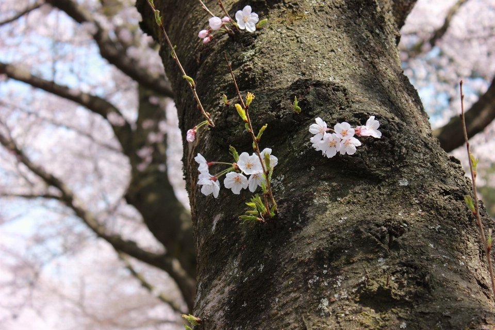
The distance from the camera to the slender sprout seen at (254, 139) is 520 mm.
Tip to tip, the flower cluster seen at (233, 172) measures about 97 mm.
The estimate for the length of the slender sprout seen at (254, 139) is 183 mm.
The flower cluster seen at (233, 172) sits 554 mm from the camera.
